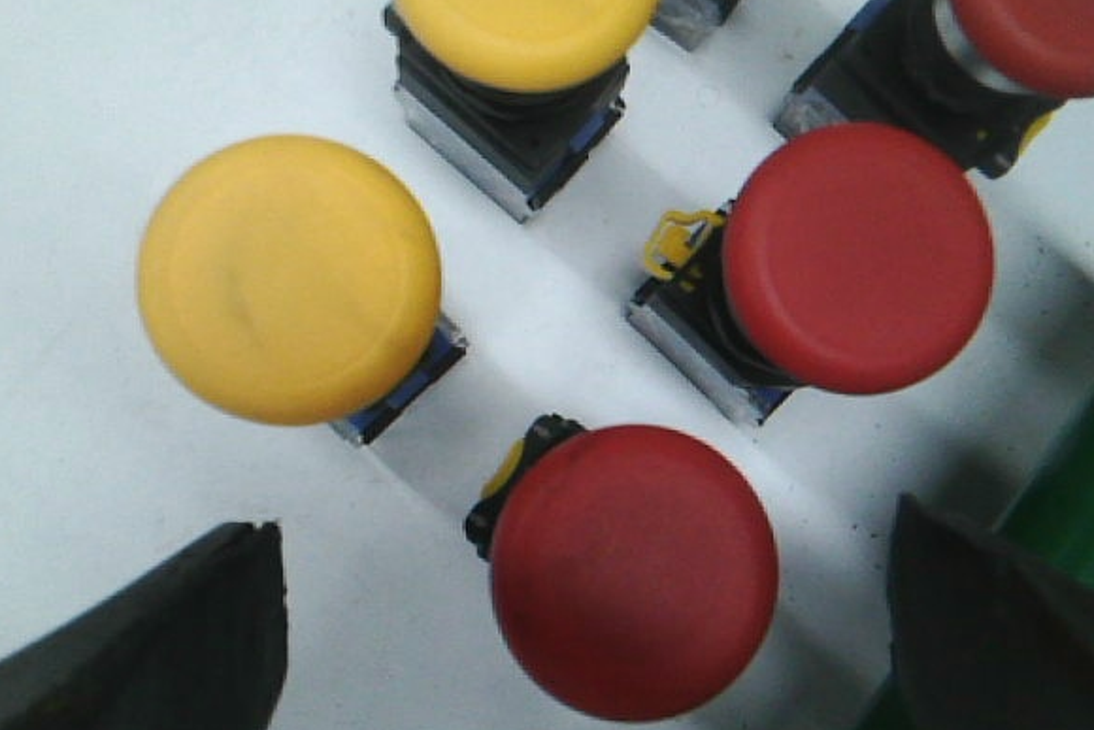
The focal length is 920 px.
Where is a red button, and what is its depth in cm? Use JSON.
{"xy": [632, 557], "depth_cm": 12.0}
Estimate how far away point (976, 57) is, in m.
0.141
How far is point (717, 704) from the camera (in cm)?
19.5
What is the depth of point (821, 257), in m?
0.127
